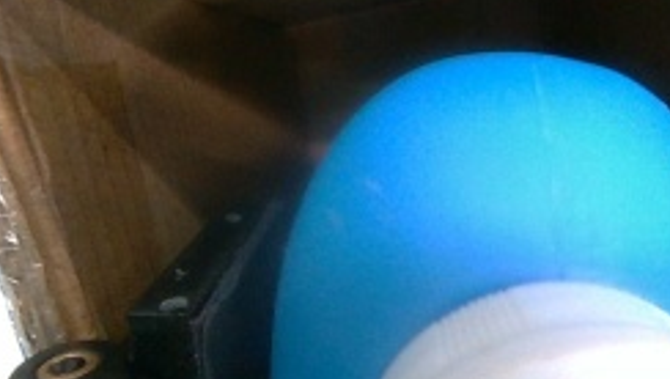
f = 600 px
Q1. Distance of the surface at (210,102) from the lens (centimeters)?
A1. 11.5cm

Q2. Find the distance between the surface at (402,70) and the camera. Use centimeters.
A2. 21.0cm

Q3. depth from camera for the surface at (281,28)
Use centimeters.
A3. 20.0cm

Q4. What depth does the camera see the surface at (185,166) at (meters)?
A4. 0.099m

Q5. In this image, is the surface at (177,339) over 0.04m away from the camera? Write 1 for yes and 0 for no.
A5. 1

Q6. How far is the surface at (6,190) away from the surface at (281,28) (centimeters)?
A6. 14.5cm

